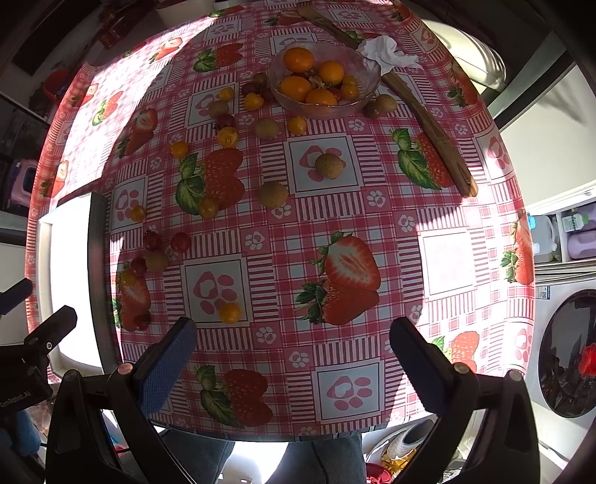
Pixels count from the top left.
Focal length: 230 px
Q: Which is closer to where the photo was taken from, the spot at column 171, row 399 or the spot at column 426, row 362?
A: spot at column 426, row 362
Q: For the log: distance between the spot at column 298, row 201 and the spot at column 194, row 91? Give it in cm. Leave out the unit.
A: 24.0
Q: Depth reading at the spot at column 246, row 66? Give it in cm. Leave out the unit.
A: 24.9
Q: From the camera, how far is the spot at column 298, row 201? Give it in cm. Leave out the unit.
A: 22.5
